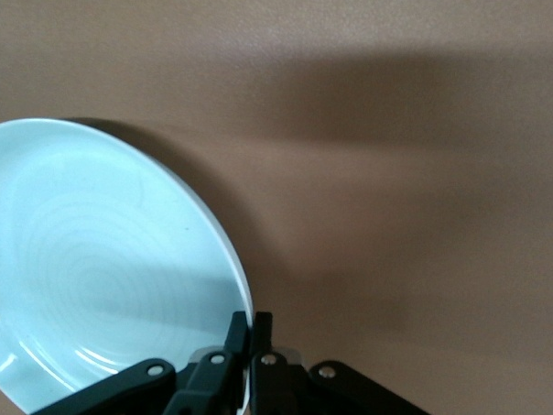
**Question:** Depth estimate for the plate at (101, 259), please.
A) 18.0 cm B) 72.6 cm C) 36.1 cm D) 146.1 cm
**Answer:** A) 18.0 cm

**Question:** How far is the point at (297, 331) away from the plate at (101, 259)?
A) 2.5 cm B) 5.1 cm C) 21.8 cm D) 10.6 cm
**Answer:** D) 10.6 cm

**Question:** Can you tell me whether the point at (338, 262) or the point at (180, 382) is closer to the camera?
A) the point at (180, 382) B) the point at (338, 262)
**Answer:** A) the point at (180, 382)

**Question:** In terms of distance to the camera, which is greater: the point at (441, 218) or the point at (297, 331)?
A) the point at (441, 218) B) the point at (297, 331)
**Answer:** B) the point at (297, 331)

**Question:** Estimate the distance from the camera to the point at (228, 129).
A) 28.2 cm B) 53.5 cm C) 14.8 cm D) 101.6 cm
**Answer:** C) 14.8 cm

